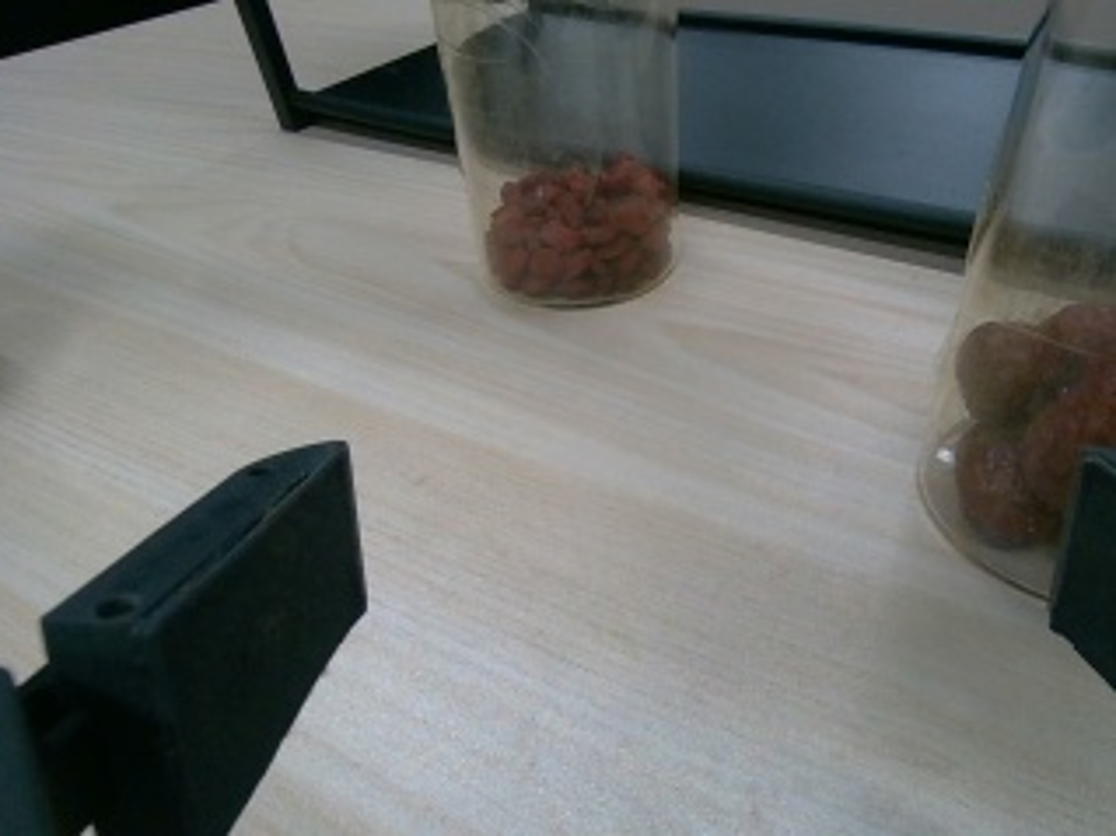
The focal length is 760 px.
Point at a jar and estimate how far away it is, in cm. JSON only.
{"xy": [558, 68], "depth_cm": 19.3}
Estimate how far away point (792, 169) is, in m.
0.291
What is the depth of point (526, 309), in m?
0.236
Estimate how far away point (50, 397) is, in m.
0.212
